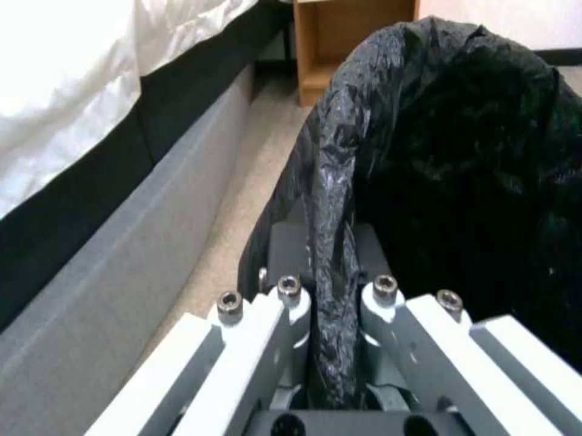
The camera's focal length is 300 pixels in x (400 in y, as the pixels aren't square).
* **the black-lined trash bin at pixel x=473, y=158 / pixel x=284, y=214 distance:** 12 centimeters.
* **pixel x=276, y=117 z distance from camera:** 107 centimeters.
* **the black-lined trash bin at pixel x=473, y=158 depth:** 18 centimeters.
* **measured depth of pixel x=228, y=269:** 61 centimeters.
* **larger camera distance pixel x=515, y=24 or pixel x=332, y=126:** Pixel x=515, y=24.
